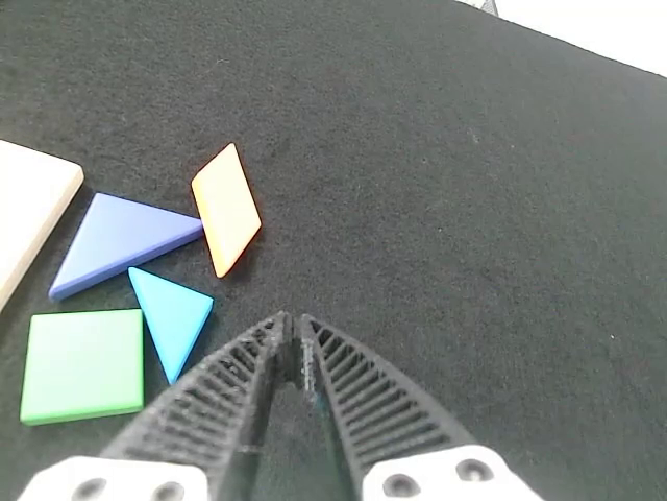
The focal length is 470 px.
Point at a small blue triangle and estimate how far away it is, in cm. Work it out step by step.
Pixel: (172, 313)
Endpoints: (148, 326), (212, 303)
Size in the image = sqrt((212 - 148)**2 + (326 - 303)**2) = 68 px
Actual size ~ 2.4 cm
Distance = focal length * actual size / size in the image = 470 * 2.4 / 68 = 16.6 cm
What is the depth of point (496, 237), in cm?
25.3
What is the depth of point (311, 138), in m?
0.249
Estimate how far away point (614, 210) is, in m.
0.295
